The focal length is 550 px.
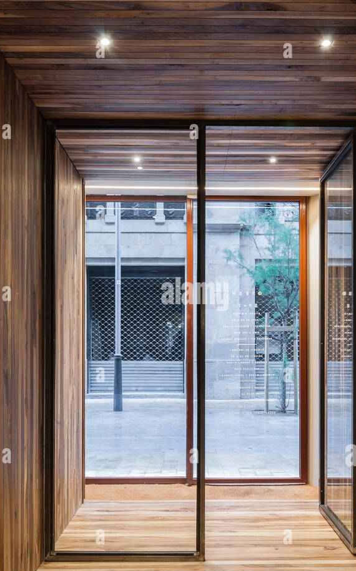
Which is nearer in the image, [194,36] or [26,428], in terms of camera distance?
[194,36]

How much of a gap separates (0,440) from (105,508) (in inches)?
71.0

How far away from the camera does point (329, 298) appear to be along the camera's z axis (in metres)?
4.41

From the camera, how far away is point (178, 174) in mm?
4053

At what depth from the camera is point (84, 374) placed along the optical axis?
4.18m

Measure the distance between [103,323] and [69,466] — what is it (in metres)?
1.08

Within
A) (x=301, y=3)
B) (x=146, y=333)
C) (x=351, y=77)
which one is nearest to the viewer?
(x=301, y=3)

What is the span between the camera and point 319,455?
4477 millimetres

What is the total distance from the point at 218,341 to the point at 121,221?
140cm

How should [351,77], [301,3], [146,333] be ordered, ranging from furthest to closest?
[146,333] > [351,77] > [301,3]

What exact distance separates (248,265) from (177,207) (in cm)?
104

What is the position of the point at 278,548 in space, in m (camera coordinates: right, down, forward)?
(0.67, 1.75, 3.51)

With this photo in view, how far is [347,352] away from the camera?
12.5ft

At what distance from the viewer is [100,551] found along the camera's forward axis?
3.44 meters

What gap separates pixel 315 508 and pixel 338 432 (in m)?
0.79

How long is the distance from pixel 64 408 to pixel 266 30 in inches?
107

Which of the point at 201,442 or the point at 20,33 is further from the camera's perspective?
the point at 201,442

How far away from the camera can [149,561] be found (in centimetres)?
337

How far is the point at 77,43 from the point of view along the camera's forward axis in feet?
8.94

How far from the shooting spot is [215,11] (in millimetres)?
2457

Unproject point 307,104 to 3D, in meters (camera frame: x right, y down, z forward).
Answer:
(0.79, -1.10, 3.39)

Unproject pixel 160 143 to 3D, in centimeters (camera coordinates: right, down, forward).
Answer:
(-12, -95, 377)

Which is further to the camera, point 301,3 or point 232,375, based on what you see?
point 232,375
